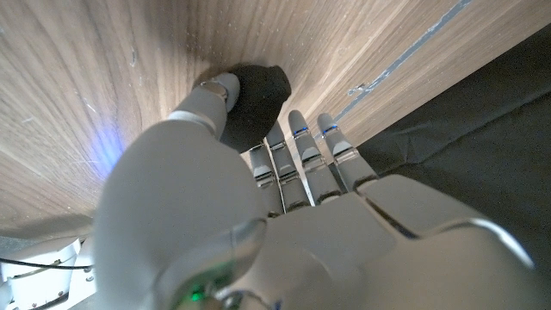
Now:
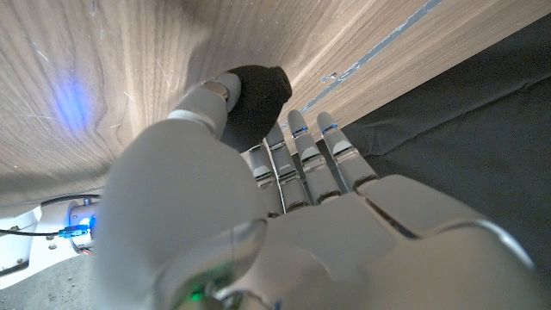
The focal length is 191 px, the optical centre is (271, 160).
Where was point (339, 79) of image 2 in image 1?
[367, 90]
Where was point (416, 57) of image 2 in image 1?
[451, 54]
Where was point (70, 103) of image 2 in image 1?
[113, 147]
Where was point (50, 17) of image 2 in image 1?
[97, 74]
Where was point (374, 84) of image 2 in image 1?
[405, 89]
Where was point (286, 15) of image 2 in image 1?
[311, 35]
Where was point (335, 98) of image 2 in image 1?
[362, 109]
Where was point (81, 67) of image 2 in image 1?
[122, 113]
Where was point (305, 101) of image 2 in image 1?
[331, 116]
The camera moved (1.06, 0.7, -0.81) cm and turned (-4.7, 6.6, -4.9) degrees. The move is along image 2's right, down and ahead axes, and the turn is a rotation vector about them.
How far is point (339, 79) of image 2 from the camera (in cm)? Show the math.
Match in image 1: (367, 90)
Lens distortion: small, but non-square pixels can throw off triangulation
Estimated depth ≈ 27.9 cm
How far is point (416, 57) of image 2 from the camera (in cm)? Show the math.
Match in image 1: (451, 54)
Lens distortion: small, but non-square pixels can throw off triangulation
Estimated depth ≈ 28.5 cm
